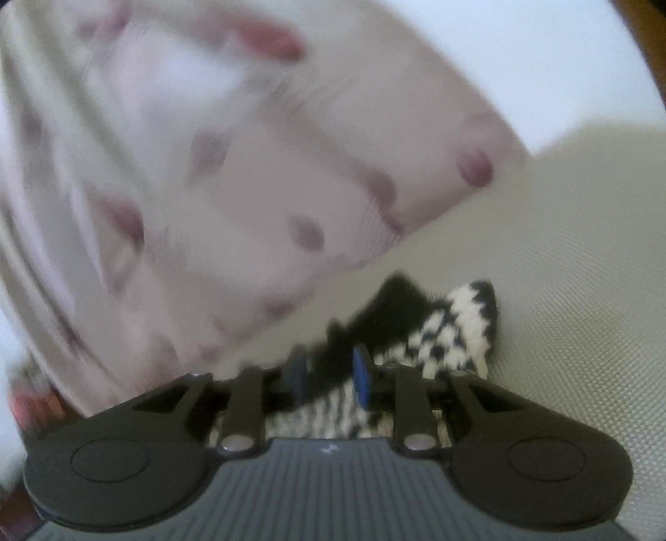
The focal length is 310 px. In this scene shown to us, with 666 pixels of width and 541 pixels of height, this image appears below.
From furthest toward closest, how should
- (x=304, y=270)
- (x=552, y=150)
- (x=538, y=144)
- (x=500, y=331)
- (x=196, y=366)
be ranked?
1. (x=196, y=366)
2. (x=304, y=270)
3. (x=538, y=144)
4. (x=552, y=150)
5. (x=500, y=331)

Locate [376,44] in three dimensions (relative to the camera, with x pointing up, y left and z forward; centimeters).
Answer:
(32.8, -7.1, 34.9)

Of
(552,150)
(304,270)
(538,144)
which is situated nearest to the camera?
(552,150)

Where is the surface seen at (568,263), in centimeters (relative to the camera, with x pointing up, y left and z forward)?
(0.8, -17.8, 17.7)

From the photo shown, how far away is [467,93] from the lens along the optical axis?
367mm

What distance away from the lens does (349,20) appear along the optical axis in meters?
0.34

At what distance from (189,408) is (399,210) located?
44.0cm

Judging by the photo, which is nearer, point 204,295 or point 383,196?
point 383,196

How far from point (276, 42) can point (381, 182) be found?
0.864ft

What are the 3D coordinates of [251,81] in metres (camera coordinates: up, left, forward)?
(0.305, 0.119, 0.413)

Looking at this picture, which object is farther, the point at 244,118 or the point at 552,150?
the point at 244,118

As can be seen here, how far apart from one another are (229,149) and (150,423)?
49.9 centimetres

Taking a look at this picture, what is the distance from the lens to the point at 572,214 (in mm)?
208

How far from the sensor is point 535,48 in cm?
30.6

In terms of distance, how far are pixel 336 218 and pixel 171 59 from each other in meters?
0.42

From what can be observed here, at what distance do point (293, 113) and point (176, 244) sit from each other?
1.034 feet

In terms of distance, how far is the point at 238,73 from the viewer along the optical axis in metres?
0.41

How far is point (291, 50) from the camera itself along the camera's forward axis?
1.153ft

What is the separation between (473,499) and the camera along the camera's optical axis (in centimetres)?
3.7

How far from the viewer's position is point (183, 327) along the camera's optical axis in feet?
2.24

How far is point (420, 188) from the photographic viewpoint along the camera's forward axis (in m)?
0.44

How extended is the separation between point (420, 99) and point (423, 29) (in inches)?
4.73
